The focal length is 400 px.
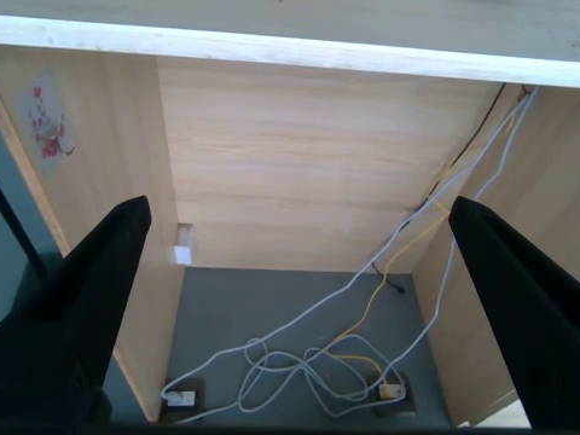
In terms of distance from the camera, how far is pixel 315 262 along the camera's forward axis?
4.085ft

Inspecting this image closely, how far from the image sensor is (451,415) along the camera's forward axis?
1.05m

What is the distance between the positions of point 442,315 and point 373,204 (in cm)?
35.6

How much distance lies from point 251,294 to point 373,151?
544 mm

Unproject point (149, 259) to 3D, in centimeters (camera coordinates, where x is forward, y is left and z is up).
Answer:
(78.3, 27.2, -8.2)

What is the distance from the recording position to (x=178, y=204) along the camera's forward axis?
1.04 meters

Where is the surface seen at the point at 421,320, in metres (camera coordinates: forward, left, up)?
(1.206, -0.382, -0.303)

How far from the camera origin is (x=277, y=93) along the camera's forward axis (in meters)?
0.83

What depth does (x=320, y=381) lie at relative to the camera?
1.06m

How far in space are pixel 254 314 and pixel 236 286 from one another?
104 mm

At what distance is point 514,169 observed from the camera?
86.7cm

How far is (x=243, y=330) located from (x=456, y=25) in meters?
0.97

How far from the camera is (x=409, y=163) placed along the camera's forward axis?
0.97m

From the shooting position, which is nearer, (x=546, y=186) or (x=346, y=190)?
(x=546, y=186)

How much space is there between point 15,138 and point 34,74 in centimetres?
6.1

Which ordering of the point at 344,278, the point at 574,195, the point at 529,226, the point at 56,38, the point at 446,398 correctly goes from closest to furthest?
the point at 56,38 < the point at 574,195 < the point at 529,226 < the point at 446,398 < the point at 344,278

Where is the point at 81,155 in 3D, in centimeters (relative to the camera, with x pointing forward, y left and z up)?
(44.9, 23.1, 6.9)

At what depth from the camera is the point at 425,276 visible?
3.969 ft

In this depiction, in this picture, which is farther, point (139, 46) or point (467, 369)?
point (467, 369)

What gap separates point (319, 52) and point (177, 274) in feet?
3.07

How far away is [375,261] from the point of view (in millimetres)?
1246

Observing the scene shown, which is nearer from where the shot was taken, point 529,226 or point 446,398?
point 529,226

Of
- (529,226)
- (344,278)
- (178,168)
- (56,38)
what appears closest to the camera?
(56,38)
